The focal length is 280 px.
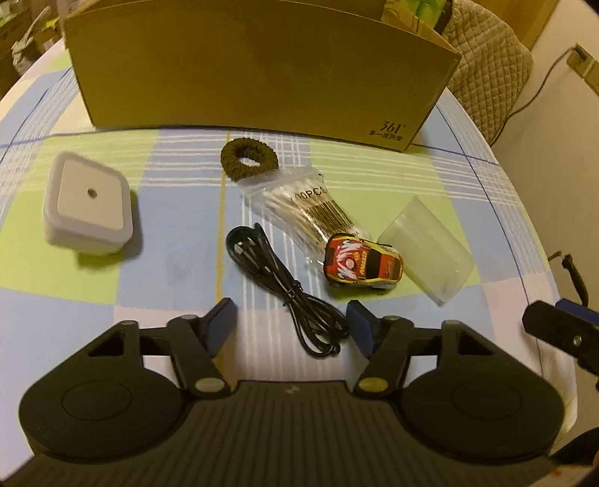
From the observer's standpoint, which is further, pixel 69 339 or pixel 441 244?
pixel 441 244

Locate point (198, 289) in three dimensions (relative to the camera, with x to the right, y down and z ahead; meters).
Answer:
(-0.060, 0.033, 0.170)

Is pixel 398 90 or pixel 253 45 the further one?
pixel 398 90

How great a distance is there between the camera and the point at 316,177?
22.1 centimetres

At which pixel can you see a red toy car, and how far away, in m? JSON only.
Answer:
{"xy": [362, 264], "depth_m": 0.160}

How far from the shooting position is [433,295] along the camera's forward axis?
199 millimetres

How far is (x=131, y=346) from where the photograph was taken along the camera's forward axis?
0.072m

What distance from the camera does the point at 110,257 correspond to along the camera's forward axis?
0.166 meters

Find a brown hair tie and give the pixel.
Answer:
(248, 159)

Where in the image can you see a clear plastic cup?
(426, 247)

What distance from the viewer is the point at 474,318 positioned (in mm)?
195

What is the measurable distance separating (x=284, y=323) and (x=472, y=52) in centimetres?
78.8

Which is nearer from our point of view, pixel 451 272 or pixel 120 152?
pixel 451 272

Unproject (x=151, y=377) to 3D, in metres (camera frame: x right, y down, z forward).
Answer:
(-0.036, 0.035, 0.057)

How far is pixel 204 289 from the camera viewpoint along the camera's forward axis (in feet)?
0.561

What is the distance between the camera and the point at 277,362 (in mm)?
156

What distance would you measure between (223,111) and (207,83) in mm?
33

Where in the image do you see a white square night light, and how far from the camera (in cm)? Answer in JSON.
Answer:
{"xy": [88, 204], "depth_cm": 13.9}

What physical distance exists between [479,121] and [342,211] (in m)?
0.829

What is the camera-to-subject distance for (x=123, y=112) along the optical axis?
21.0cm

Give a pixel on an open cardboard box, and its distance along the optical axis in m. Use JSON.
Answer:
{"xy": [258, 64], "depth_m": 0.186}

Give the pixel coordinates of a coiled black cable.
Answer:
(288, 296)

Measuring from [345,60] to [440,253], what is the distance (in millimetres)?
166
